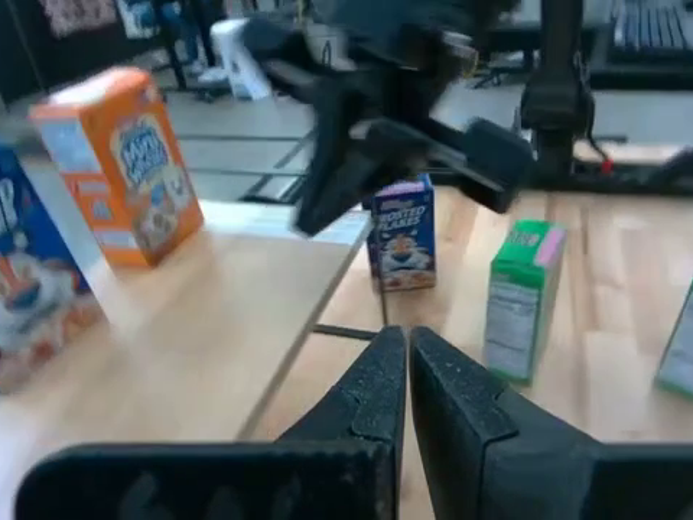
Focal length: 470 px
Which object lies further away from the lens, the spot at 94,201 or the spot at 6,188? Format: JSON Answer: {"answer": "spot at 94,201"}
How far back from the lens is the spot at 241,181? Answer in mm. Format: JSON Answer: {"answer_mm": 2765}
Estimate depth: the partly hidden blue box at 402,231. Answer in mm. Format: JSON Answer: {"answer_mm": 481}
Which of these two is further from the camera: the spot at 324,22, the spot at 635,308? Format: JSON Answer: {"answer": "spot at 635,308"}
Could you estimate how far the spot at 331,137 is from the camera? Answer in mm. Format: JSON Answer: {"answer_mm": 259}
